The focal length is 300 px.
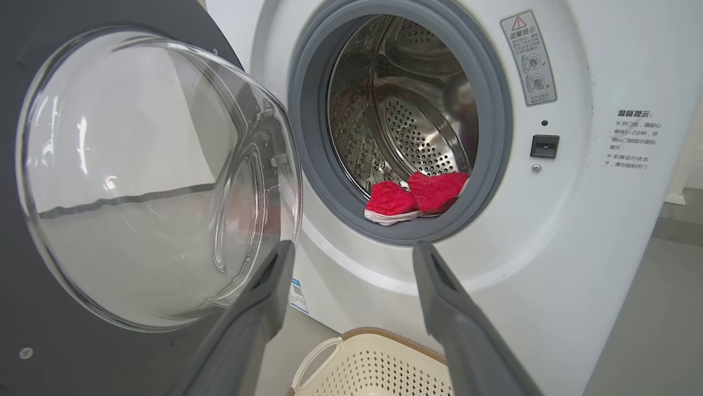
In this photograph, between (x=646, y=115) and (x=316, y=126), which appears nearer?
(x=646, y=115)

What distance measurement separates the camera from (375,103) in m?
0.735

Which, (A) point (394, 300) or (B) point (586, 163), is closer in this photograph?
(B) point (586, 163)

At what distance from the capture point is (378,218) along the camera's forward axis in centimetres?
48.8

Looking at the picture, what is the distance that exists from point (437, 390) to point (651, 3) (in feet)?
1.652

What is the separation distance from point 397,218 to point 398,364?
0.805ft

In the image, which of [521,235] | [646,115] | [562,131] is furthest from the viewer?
[521,235]

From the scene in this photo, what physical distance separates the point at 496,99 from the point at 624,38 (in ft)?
0.337

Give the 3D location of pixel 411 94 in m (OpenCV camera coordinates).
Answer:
(0.139, -0.241, 0.699)

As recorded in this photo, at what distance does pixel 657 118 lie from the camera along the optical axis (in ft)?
0.721

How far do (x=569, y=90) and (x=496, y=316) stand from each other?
269 mm

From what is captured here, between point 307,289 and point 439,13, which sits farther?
point 307,289

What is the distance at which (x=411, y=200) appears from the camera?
0.487 metres

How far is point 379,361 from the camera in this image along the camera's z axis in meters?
0.510

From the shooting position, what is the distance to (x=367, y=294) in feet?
1.694

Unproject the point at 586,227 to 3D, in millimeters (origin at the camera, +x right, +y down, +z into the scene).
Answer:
(218, 28, 278)

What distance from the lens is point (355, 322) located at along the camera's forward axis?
1.894 ft

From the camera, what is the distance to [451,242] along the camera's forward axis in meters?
0.398

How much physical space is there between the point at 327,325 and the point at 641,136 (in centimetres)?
60.8

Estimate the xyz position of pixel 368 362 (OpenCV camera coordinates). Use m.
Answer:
(0.029, 0.286, 0.513)

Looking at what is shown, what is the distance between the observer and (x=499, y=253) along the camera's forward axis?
0.358 meters

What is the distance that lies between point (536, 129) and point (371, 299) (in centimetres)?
36.1

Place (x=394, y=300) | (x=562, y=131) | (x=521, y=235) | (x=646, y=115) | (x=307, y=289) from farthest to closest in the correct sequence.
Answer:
1. (x=307, y=289)
2. (x=394, y=300)
3. (x=521, y=235)
4. (x=562, y=131)
5. (x=646, y=115)
